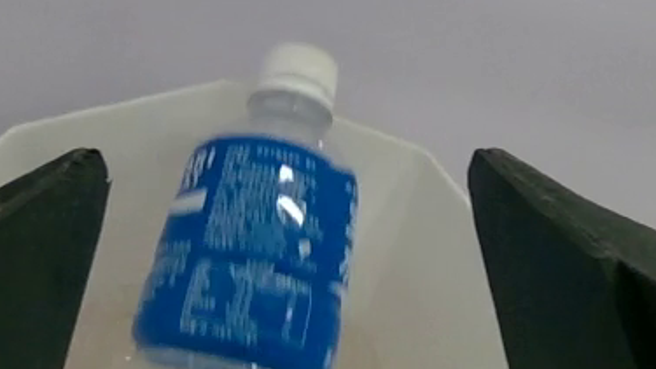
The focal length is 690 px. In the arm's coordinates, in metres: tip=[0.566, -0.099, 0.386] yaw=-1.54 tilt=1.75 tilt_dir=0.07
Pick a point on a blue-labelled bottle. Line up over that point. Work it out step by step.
Blue-labelled bottle: pixel (254, 261)
Going straight down, the gripper lands at: (238, 332)
Offset right in the picture ≈ 0.003 m
Offset up in the picture ≈ 0.017 m
Picture right, in the arm's axes = (cos(yaw), sin(yaw)) = (cos(-1.54), sin(-1.54)) = (0.031, -1.000)
Picture up, in the arm's axes = (-sin(yaw), cos(yaw)) = (1.000, 0.031)
Move = offset right × picture right + offset up × picture up = 0.003 × (0.031, -1.000) + 0.017 × (1.000, 0.031) = (0.017, -0.002) m
Goal = tip + move = (0.566, -0.099) + (0.017, -0.002) = (0.583, -0.101) m
Distance to move = √(0.017² + (-0.002)²) = 0.017 m
Lined up before the move (within 0.02 m)? 0.017 < 0.02, so yes
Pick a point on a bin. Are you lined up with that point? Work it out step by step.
Bin: pixel (438, 184)
Going straight down, the gripper lands at: (238, 332)
Offset right in the picture ≈ 0.074 m
Offset up in the picture ≈ 0.076 m
Picture right, in the arm's axes = (cos(yaw), sin(yaw)) = (cos(-1.54), sin(-1.54)) = (0.031, -1.000)
Picture up, in the arm's axes = (-sin(yaw), cos(yaw)) = (1.000, 0.031)
Move = offset right × picture right + offset up × picture up = 0.074 × (0.031, -1.000) + 0.076 × (1.000, 0.031) = (0.078, -0.072) m
Goal = tip + move = (0.566, -0.099) + (0.078, -0.072) = (0.644, -0.171) m
Distance to move = √(0.078² + (-0.072)²) = 0.106 m
Lined up (within 0.02 m)? 0.106 ≥ 0.02, so no
